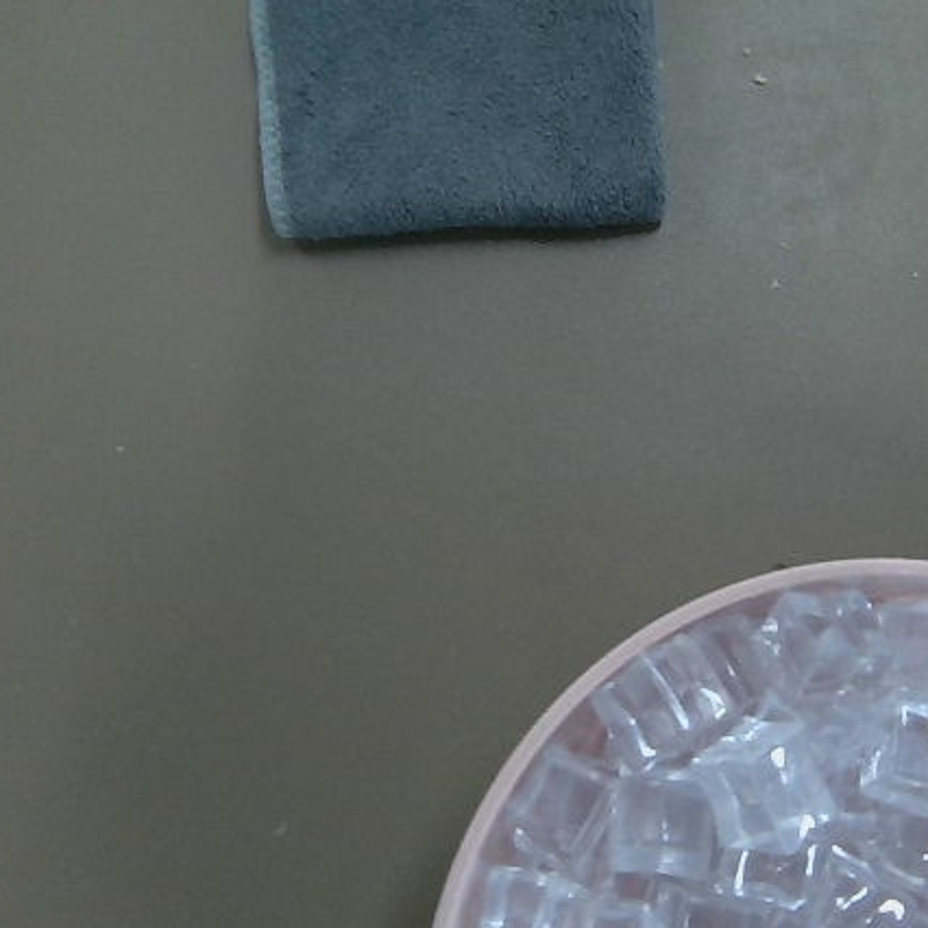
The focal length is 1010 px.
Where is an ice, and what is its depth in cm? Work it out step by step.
Location: (761, 780)
Opposite edges: (739, 725), (789, 852)
Size in pixels = √((789 - 739)² + (852 - 725)²) = 136 px
Real size ≈ 3.2 cm
Depth = focal length × real size / size in pixels = 1010 × 3.2 / 136 = 23.8 cm
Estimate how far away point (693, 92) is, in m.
0.326
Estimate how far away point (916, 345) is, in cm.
32.3
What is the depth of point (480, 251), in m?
0.317
